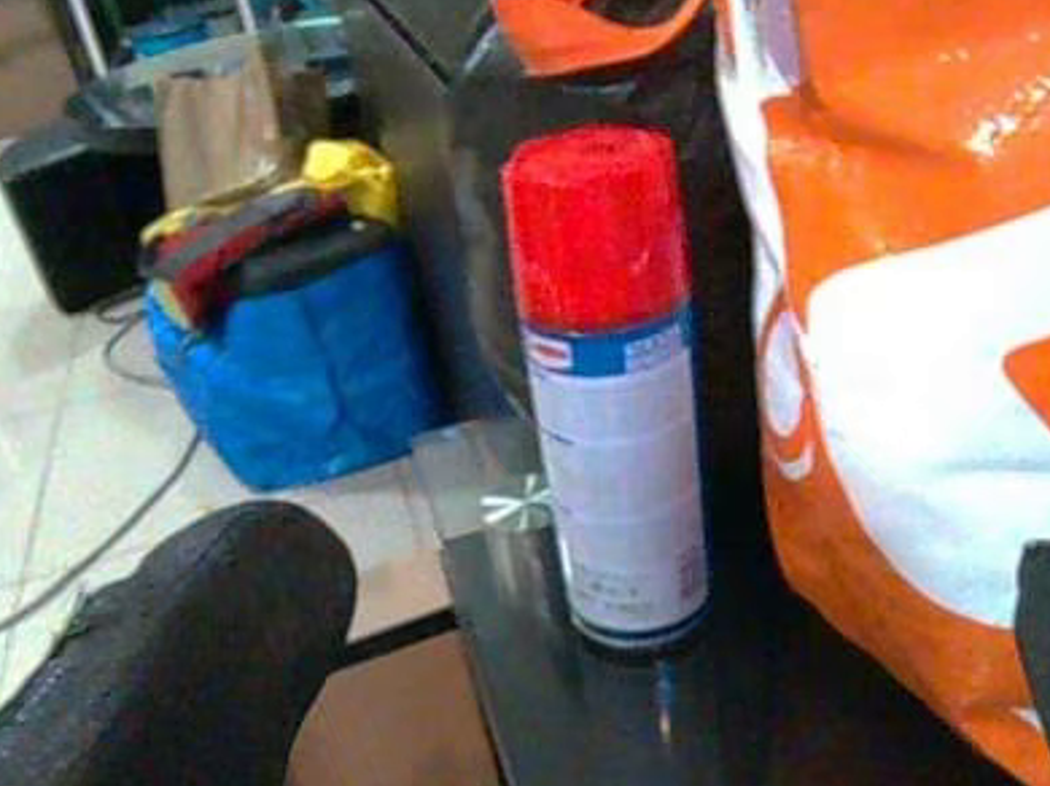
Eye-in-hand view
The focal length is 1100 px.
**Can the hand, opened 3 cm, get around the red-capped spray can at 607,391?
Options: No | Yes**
No

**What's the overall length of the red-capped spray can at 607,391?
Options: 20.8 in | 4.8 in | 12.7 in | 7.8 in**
7.8 in

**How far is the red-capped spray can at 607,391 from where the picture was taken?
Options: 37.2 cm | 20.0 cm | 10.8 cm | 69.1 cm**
37.2 cm

